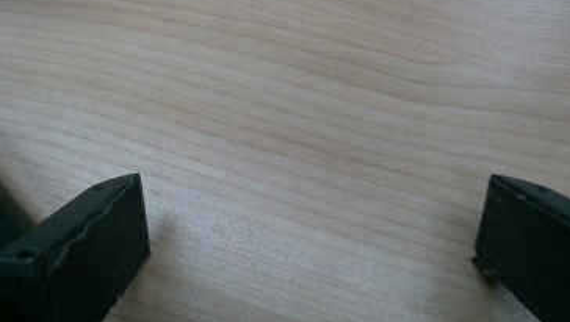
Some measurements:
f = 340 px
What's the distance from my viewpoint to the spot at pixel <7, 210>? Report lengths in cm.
7.8 centimetres
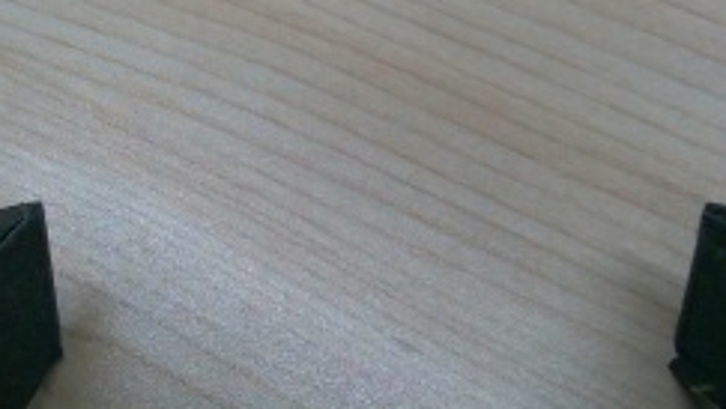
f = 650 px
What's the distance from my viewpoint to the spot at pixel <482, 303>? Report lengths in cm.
10.1 centimetres
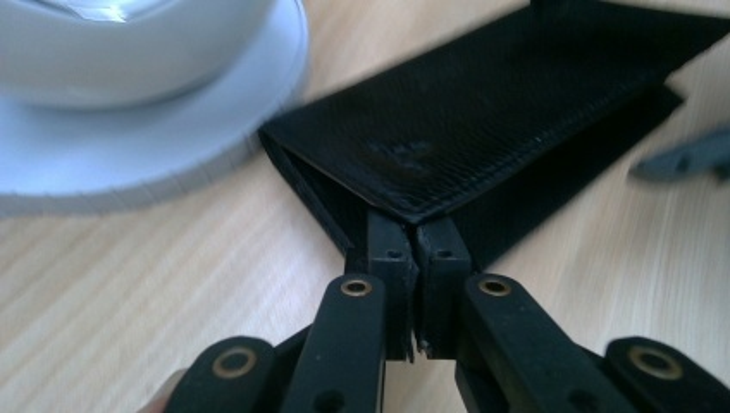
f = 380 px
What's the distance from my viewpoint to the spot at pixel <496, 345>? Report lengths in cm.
5.7 centimetres
